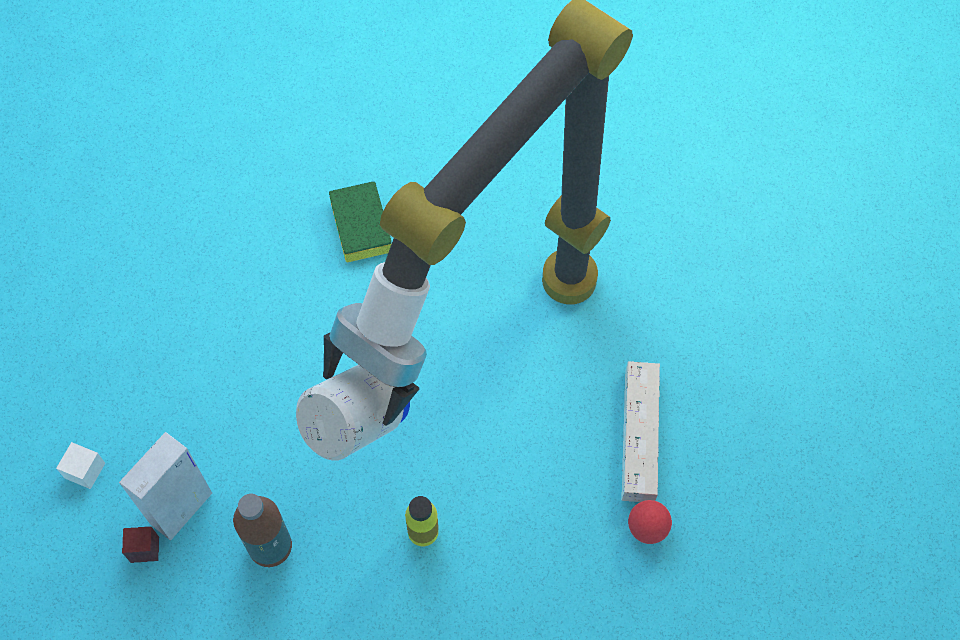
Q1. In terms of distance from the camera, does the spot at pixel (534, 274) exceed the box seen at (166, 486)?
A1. Yes.

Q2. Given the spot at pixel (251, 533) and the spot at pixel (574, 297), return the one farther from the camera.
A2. The spot at pixel (574, 297).

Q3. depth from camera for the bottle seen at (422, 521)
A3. Roughly 5.5 ft.

